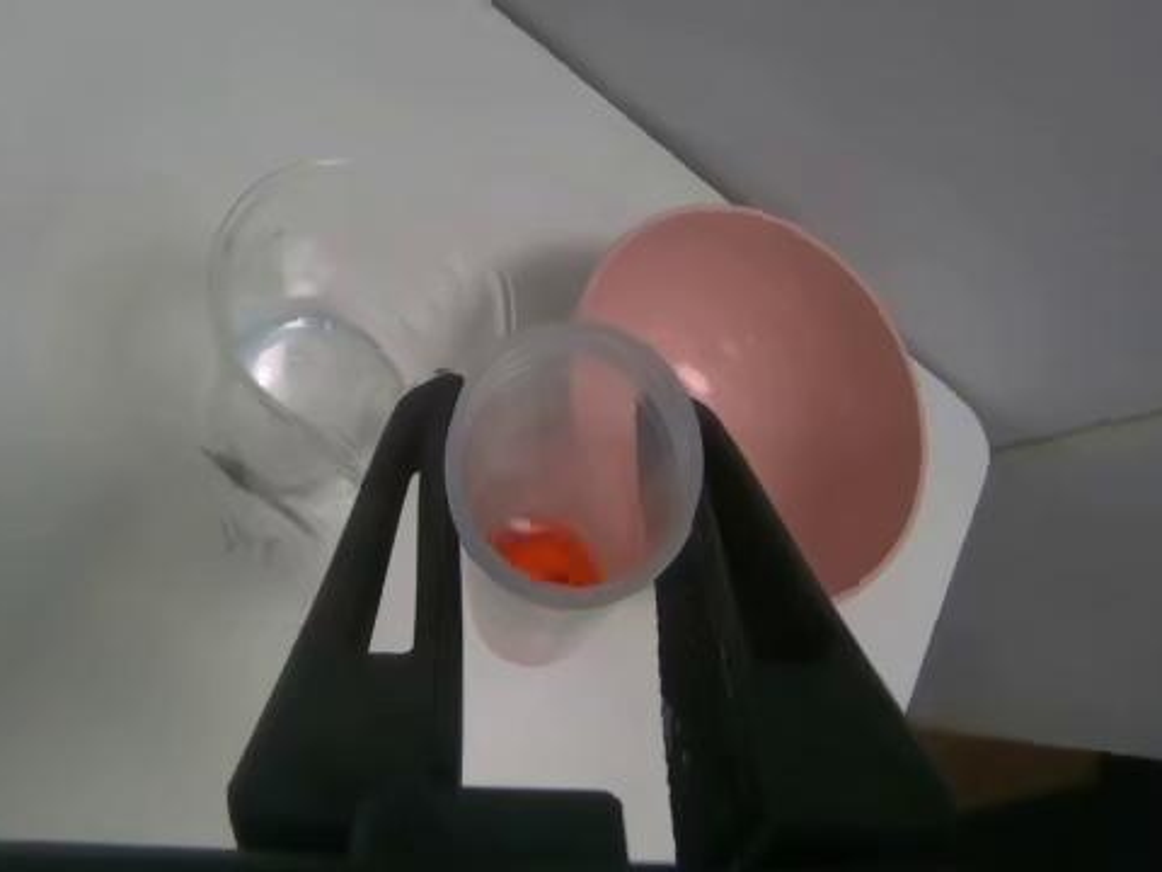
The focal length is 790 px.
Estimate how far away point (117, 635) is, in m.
0.258
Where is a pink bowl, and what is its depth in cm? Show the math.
Pixel: (720, 282)
Edge pixels: (651, 220), (914, 514)
Size in the image = √((914 - 651)² + (514 - 220)²) = 394 px
Actual size ≈ 14.4 cm
Distance = focal length × actual size / size in the image = 790 × 14.4 / 394 = 28.9 cm
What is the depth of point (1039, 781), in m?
0.739
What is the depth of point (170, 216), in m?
0.295
